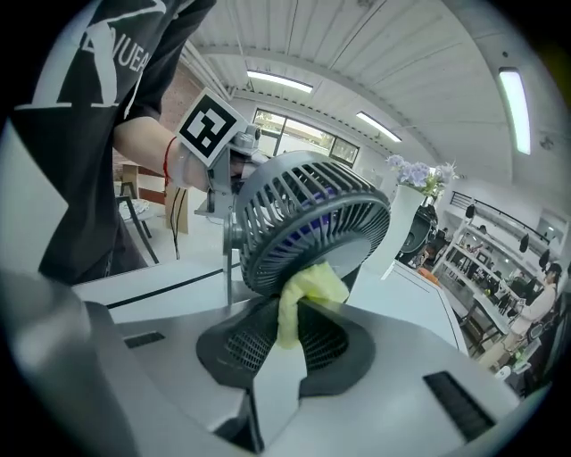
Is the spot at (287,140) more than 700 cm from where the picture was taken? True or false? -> false
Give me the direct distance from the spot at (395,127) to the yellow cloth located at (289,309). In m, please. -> 4.253 m
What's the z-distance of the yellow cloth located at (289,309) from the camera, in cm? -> 8.1 cm
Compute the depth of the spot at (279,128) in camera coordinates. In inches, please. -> 143.2 in
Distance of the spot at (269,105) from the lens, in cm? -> 318.1 cm
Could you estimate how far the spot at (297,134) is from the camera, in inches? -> 149.8 in
